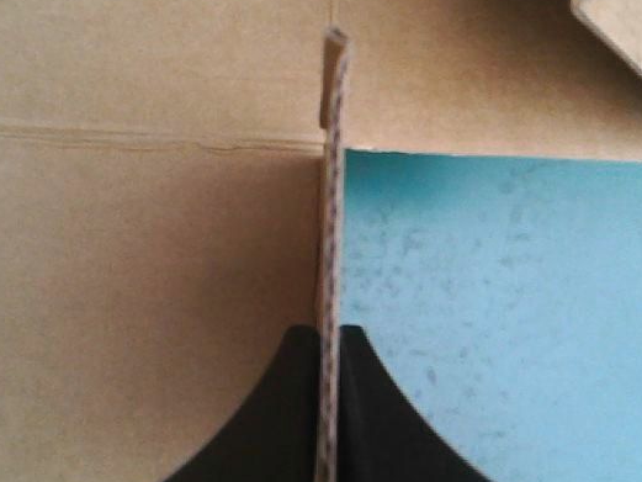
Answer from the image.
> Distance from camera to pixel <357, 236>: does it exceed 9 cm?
yes
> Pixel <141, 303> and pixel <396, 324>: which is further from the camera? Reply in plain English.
Between pixel <141, 303> and pixel <396, 324>, the greater distance from the camera belongs to pixel <396, 324>.
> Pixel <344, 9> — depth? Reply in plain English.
The camera is separated from pixel <344, 9> by 20.4 cm.
